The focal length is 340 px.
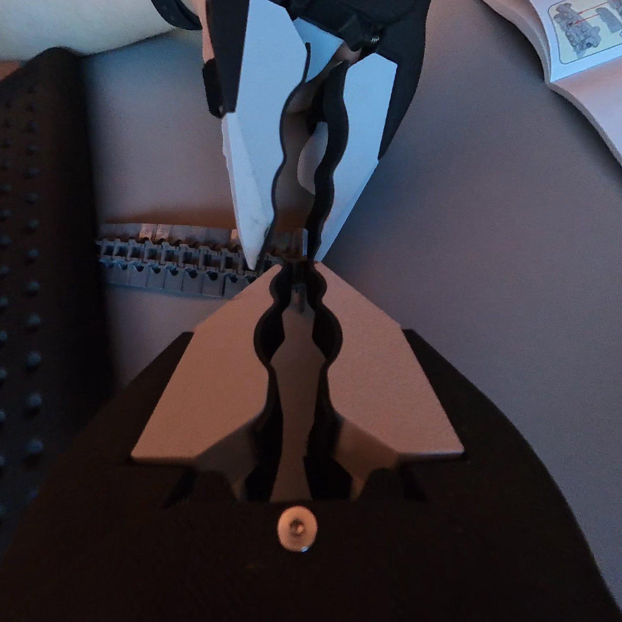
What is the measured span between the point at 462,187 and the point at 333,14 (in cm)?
10.0

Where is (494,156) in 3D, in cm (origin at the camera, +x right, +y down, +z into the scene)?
(9.7, -8.3, 17.7)

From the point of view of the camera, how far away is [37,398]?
6.53 inches

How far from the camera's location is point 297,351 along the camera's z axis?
0.170m

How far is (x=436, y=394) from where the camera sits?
0.255 ft

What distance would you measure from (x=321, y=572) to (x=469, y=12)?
0.292 m

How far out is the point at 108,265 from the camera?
0.663 ft

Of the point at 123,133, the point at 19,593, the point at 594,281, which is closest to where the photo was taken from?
the point at 19,593

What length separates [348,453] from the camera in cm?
7.3

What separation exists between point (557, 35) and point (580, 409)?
0.611 ft

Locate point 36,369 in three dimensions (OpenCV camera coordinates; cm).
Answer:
(-14.1, 2.9, 17.1)

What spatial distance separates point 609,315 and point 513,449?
12.1cm

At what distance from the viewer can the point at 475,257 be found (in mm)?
165

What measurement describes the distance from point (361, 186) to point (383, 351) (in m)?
0.097

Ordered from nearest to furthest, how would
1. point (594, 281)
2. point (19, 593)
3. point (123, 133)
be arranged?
1. point (19, 593)
2. point (594, 281)
3. point (123, 133)

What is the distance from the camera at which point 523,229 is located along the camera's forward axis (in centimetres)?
16.4

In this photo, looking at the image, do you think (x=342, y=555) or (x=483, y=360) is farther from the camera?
(x=483, y=360)

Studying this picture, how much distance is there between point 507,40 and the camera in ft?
0.637

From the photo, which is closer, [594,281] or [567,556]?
[567,556]

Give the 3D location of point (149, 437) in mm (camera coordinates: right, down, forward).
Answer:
(-33, 25, 68)

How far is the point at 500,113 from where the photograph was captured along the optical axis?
182 mm

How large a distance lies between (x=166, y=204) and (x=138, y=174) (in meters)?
0.038

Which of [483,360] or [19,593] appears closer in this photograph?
[19,593]
